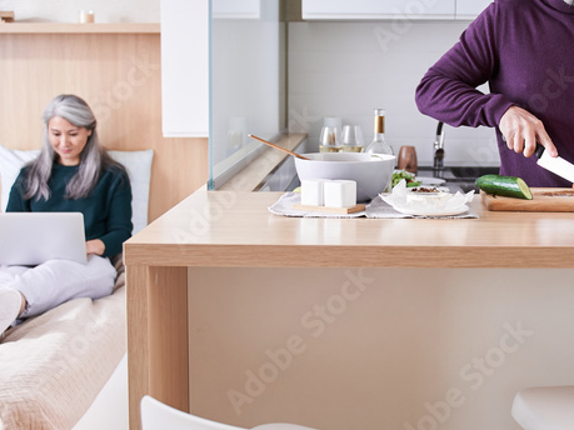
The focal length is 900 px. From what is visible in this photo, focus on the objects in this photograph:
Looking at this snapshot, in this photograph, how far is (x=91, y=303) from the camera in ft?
10.0

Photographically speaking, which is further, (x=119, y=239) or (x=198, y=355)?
(x=119, y=239)

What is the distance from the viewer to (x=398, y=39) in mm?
3603

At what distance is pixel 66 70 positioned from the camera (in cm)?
370

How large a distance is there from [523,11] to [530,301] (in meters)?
0.80

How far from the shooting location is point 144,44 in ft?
12.0

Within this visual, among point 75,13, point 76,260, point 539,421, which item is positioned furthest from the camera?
point 75,13

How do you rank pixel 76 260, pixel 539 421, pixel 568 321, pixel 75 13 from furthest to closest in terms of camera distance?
pixel 75 13 > pixel 76 260 > pixel 568 321 > pixel 539 421

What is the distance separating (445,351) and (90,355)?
1.31 meters

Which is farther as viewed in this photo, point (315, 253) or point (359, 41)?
point (359, 41)

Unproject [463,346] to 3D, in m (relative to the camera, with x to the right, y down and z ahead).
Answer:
(0.32, 0.24, 1.64)

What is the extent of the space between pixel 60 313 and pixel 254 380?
1.39m

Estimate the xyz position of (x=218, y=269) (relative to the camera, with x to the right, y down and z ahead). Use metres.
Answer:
(-0.12, 0.10, 1.65)

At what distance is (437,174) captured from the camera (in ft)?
11.0

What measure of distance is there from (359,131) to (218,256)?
2.18 m

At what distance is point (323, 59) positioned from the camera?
365 centimetres

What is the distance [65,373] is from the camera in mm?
2425

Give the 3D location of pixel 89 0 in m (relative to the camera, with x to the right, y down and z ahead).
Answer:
(-0.79, -0.86, 3.66)

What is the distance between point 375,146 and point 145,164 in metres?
1.08

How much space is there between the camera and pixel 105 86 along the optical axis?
369 cm

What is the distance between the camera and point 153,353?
141 centimetres

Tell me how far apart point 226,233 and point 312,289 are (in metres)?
0.27

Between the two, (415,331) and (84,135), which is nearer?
(415,331)
